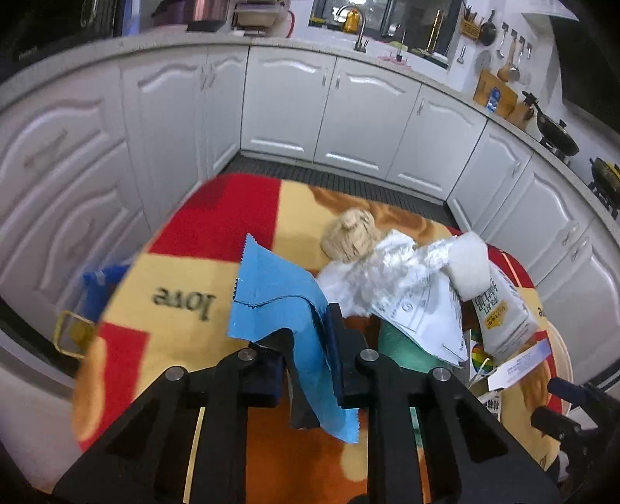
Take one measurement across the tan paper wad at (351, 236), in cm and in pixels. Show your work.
Actual size ≈ 5.8 cm
Edge pixels: (328, 256), (374, 218)
Apparent size = √((374 - 328)² + (256 - 218)²) = 60 px
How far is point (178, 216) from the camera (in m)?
0.244
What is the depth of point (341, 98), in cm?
105.3
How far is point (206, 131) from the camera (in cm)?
84.0
